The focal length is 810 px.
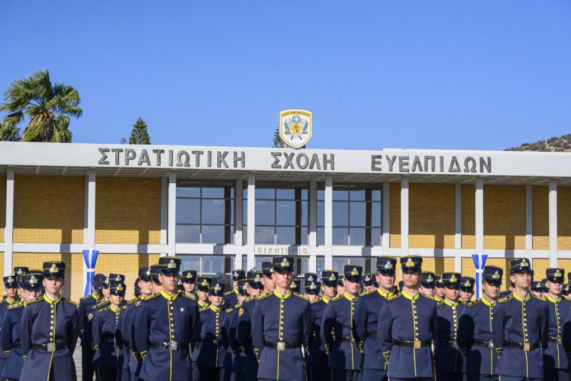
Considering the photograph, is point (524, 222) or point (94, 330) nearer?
point (94, 330)

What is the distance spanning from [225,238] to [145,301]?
2629cm

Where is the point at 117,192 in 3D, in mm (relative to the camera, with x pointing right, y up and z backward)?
(-7176, -84, -34750)

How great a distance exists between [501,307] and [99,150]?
23.5 meters

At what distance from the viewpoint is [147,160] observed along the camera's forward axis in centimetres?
3136

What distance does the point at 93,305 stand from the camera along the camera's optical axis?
13969mm

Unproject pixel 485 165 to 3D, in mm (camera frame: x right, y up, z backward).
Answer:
(8327, 1037, -33781)

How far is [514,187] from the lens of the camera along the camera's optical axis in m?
37.8

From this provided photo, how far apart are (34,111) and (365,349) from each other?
1283 inches

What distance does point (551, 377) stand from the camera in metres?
11.6

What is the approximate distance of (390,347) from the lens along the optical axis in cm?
945

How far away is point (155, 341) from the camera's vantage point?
906 cm

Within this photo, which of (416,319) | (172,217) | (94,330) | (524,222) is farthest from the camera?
(524,222)

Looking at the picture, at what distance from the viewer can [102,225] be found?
34.4 m

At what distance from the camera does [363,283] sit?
14562 millimetres

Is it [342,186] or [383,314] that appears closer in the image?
[383,314]

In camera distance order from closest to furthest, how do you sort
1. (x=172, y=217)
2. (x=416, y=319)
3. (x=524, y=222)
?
1. (x=416, y=319)
2. (x=172, y=217)
3. (x=524, y=222)

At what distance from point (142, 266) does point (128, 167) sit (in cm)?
510

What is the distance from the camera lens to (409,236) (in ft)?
120

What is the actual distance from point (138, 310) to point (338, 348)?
2976 mm

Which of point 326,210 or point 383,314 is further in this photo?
point 326,210

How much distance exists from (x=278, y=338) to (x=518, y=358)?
2.87 m

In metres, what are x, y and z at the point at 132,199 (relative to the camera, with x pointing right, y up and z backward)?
(-6.54, -0.37, -34.81)
